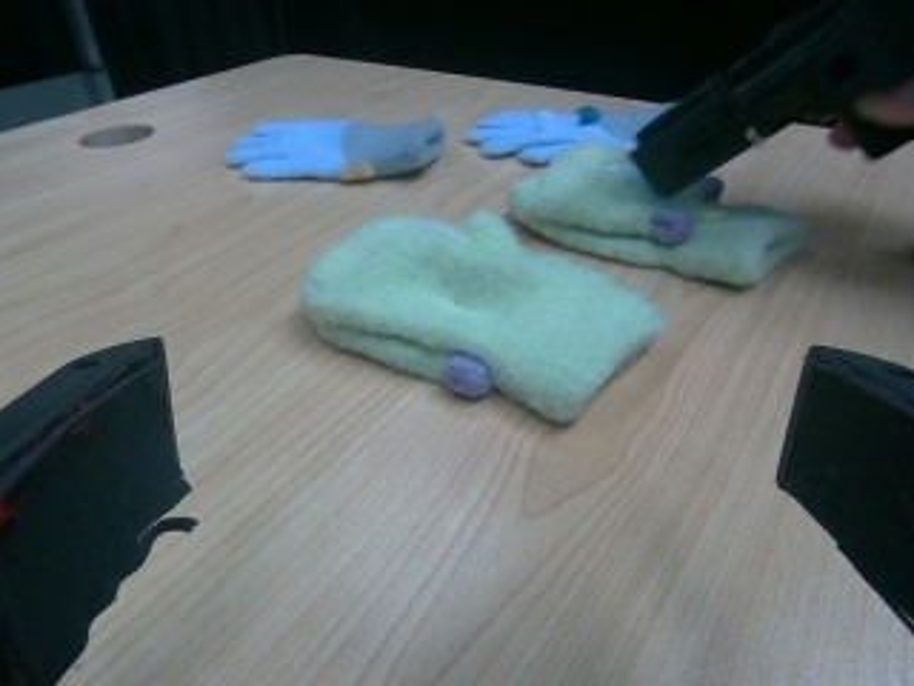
If the fuzzy blue glove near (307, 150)'s image x-coordinate (increasing rightward) were mistakenly reported using the green mitten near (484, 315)'s, would the value be too large or too small?
too large
For someone facing the camera, would it be right to tell them the fuzzy blue glove is on their left compared to the green mitten?
no
With +z pointing forward from the camera, does the fuzzy blue glove have the greater z coordinate compared with the green mitten?
yes
